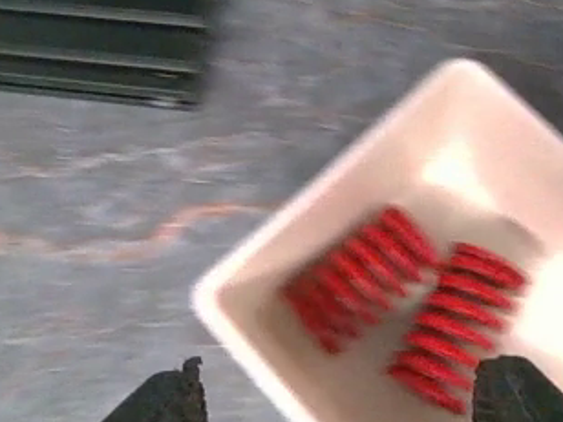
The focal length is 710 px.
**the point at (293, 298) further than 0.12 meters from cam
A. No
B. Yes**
B

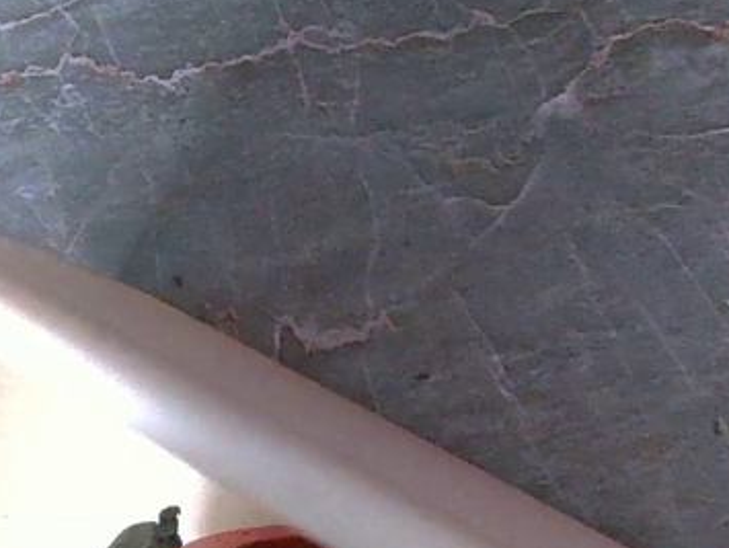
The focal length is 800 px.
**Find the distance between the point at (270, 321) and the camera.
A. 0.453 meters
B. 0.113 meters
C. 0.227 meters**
B

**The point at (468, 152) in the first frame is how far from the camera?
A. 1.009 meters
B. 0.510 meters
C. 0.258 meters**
C

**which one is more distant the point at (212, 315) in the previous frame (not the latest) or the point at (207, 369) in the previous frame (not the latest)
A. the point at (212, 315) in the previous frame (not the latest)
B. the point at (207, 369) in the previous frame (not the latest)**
B

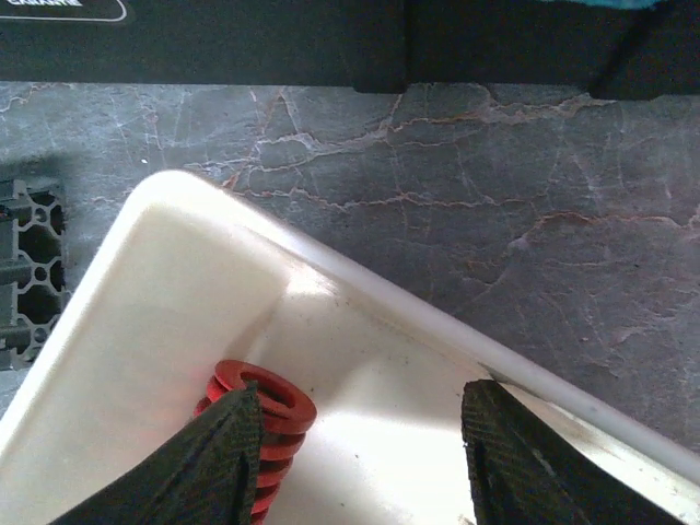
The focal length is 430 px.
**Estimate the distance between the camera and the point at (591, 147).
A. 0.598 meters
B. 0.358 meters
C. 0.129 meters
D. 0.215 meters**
C

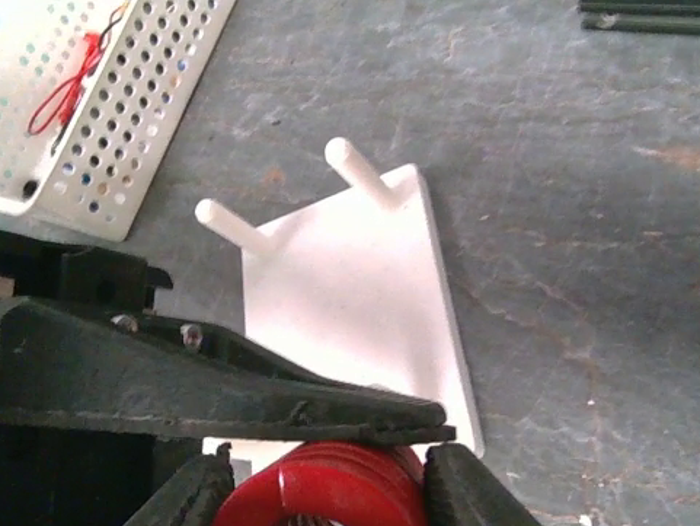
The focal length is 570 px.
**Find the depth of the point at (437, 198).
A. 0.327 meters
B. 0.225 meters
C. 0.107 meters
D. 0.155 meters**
A

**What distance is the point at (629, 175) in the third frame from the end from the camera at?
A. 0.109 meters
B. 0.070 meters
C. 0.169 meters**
A

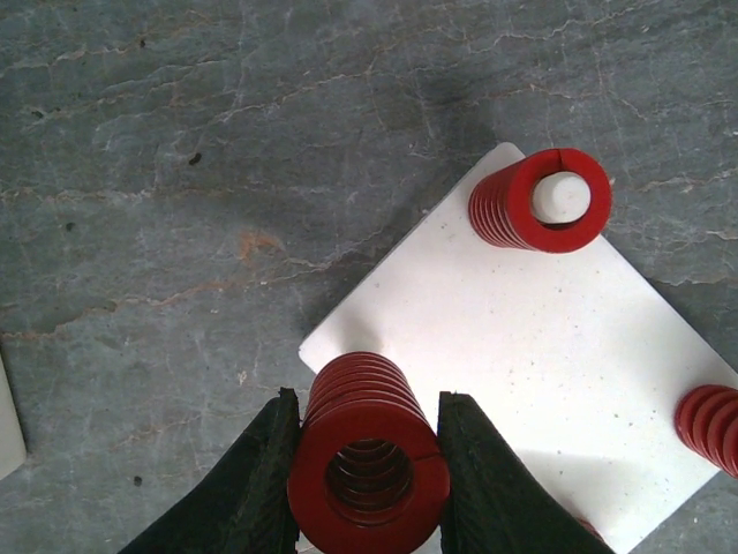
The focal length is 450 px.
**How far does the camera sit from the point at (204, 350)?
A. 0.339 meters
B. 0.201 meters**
B

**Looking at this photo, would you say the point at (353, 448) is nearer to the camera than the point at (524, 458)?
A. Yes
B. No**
A

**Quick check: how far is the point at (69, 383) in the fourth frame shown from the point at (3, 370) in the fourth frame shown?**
0.015 meters

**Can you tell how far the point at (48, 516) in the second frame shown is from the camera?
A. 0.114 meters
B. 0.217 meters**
A

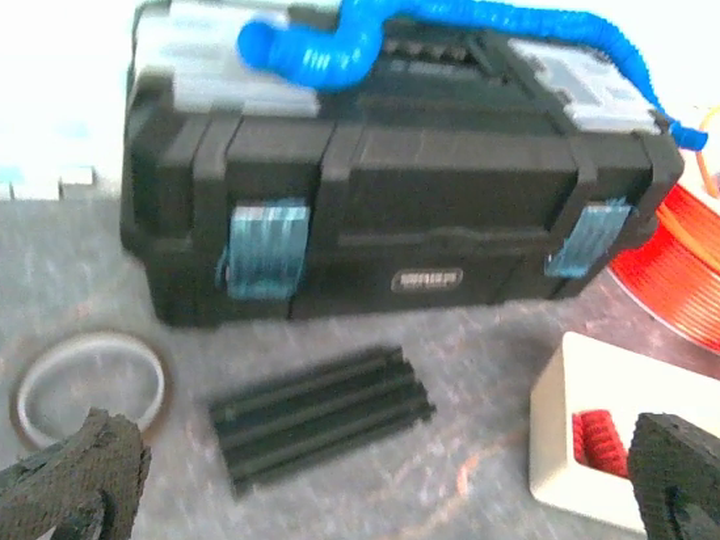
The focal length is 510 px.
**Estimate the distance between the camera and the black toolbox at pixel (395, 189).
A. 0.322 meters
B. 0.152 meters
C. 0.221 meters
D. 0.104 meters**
A

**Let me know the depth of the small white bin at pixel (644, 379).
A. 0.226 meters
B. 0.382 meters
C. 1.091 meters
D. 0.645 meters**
B

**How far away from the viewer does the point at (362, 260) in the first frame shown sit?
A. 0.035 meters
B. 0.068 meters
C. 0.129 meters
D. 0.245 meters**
D

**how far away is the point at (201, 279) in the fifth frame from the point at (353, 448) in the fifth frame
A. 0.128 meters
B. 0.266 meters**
A

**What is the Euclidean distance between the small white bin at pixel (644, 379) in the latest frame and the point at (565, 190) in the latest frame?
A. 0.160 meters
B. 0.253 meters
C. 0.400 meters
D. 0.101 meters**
A

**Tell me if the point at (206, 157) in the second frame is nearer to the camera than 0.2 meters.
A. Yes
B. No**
A

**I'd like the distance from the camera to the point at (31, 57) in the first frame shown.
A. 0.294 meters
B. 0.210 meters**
A

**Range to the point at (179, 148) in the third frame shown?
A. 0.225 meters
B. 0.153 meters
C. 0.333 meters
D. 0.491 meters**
B

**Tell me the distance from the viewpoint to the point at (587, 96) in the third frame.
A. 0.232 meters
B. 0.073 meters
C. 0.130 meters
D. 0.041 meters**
C

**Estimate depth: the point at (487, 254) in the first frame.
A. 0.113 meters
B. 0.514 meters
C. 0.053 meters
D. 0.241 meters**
D

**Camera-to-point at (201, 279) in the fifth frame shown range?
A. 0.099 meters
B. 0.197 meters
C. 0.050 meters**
B

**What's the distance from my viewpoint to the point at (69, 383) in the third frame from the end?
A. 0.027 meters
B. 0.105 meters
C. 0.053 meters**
B

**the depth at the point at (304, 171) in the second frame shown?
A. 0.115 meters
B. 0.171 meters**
A

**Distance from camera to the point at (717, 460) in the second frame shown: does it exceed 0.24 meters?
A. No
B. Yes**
A

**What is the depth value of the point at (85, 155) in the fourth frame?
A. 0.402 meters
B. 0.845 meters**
A

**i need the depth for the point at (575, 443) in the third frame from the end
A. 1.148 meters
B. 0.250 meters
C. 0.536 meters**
B

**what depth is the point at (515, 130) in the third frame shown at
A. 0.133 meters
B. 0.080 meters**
A

